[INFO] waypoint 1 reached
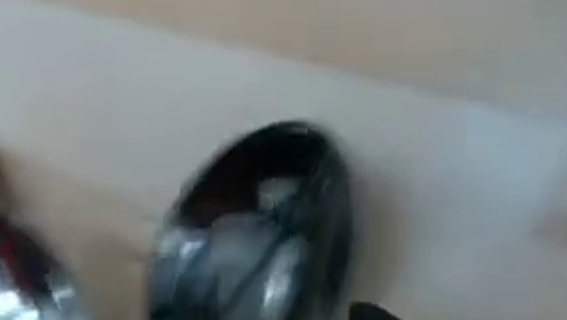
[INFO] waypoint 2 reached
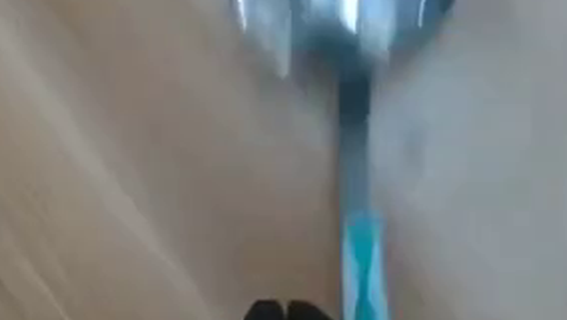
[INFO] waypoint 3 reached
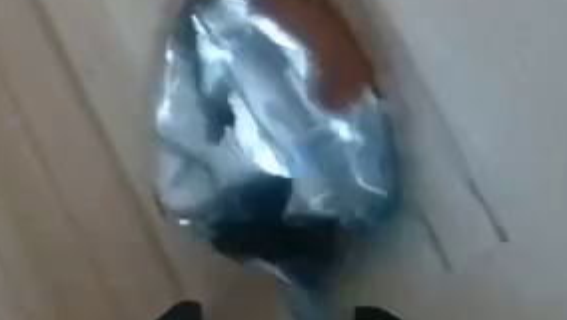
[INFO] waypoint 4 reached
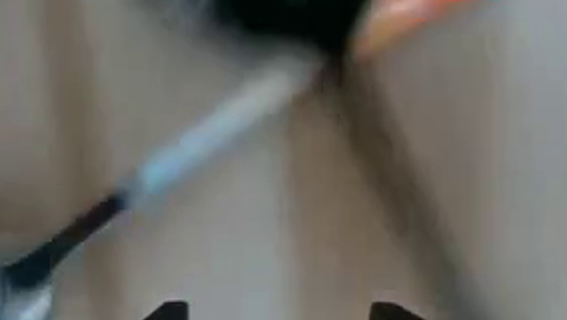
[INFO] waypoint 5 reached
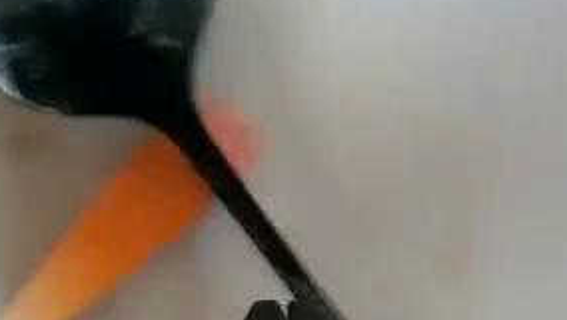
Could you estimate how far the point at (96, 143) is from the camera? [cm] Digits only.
11.3
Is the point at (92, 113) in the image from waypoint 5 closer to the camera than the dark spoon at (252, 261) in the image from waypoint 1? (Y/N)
Y.
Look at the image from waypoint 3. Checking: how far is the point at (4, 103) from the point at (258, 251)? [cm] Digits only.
5.3
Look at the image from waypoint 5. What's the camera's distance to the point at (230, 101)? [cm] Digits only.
11.4
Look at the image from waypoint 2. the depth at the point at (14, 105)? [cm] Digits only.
13.4
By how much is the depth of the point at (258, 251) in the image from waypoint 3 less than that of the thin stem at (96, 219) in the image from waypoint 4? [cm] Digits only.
3.2
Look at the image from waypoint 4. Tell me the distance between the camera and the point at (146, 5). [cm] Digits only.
12.1
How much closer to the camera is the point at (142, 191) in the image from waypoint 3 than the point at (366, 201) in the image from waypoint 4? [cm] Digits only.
2.6
